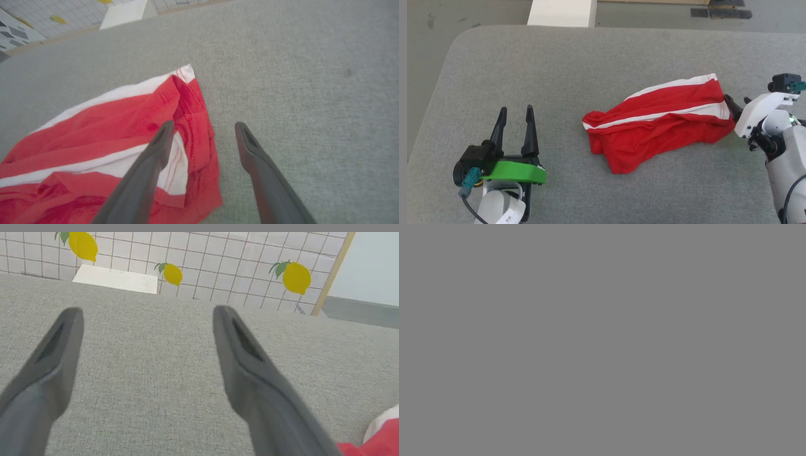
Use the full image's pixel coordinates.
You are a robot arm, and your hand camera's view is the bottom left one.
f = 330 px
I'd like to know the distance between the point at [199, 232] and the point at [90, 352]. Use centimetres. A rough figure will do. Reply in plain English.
The straight-line distance between the point at [199, 232] and the point at [90, 352] is 66 cm.

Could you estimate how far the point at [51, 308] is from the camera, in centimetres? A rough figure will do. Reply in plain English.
From the lens, the point at [51, 308] is about 35 cm away.

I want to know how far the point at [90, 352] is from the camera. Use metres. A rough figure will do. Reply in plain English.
In this image, the depth of the point at [90, 352] is roughly 0.30 m.

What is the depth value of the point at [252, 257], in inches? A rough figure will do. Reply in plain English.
From where the picture was taken, the point at [252, 257] is about 37 in away.

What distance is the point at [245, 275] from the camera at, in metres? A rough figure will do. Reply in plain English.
The depth of the point at [245, 275] is 0.97 m.

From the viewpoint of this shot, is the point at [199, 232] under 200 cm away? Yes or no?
yes

